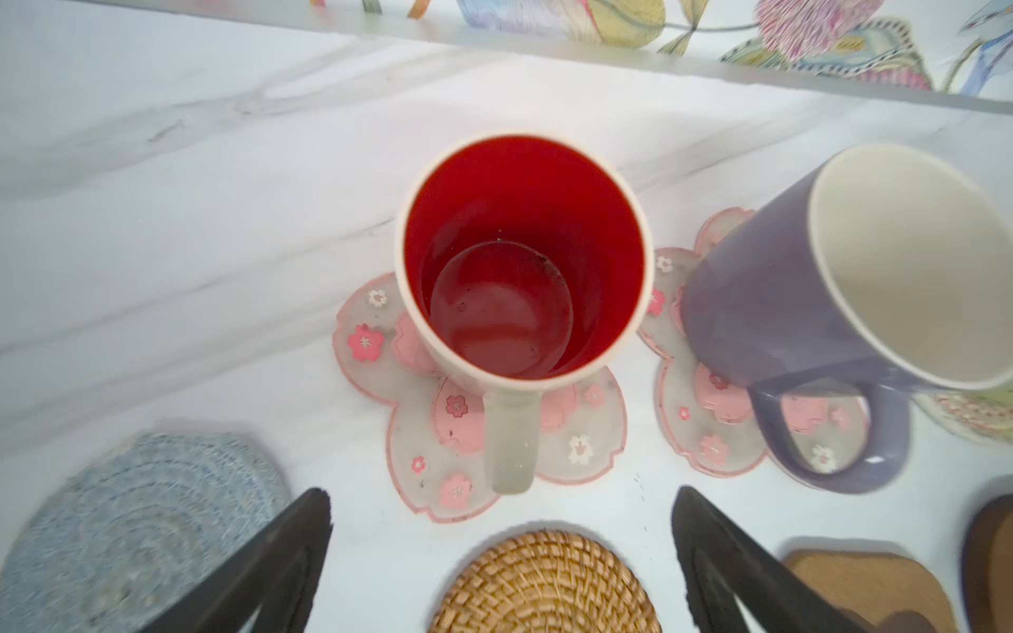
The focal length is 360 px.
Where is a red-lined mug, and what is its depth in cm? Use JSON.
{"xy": [525, 271], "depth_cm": 19.8}
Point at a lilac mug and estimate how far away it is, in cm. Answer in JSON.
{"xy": [902, 271], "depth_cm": 15.7}
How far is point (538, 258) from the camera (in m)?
0.200
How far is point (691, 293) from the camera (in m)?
0.194
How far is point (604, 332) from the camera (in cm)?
13.2
